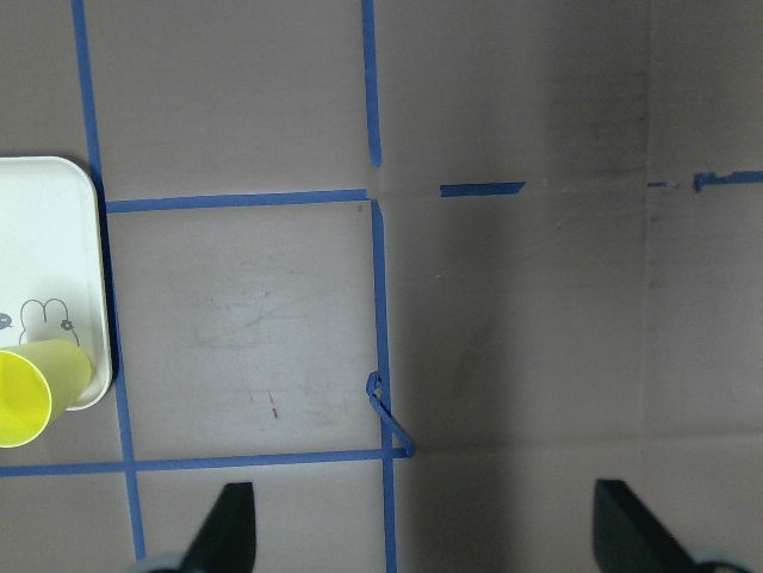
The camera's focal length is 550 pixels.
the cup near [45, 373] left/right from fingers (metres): 0.269 left
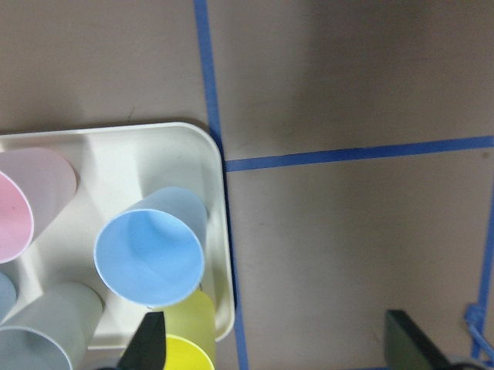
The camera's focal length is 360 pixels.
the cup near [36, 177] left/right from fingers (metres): 0.168 left
